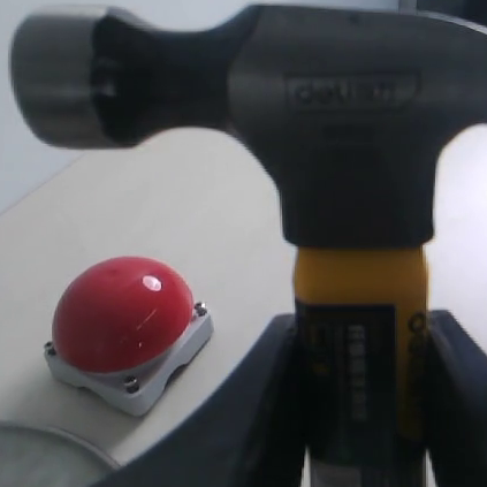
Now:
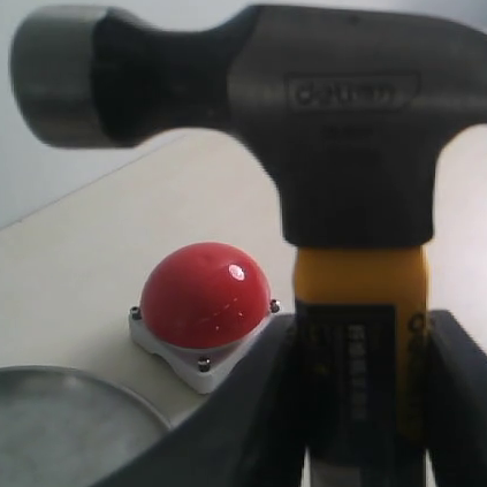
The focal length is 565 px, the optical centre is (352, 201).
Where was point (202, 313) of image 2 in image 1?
[119, 333]
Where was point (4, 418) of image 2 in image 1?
out of view
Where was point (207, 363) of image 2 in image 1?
[135, 383]
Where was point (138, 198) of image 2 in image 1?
[41, 229]
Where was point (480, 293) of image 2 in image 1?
hidden
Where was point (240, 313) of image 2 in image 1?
[161, 325]
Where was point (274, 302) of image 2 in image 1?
[199, 306]
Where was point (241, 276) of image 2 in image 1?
[157, 287]
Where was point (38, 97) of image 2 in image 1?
on the gripper
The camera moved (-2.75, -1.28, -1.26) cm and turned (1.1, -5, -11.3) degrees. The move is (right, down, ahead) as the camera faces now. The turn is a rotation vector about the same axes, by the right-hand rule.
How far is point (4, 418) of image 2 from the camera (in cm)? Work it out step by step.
Match in image 1: out of view, so can't triangulate
Estimated depth ≈ 36.2 cm
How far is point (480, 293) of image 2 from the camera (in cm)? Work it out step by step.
Match in image 1: hidden, so can't triangulate
Estimated depth ≈ 49.9 cm
